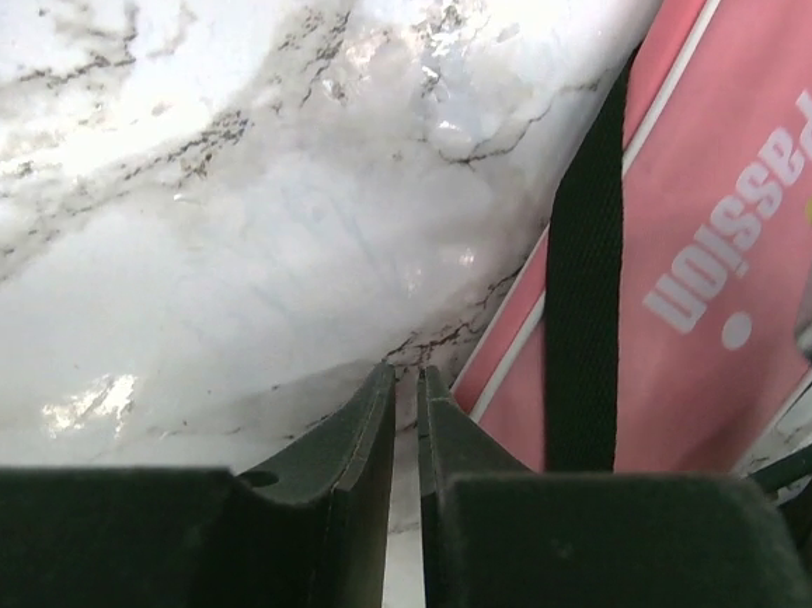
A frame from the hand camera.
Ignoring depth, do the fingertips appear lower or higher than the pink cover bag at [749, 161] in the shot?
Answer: lower
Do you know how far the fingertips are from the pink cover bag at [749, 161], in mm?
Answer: 116
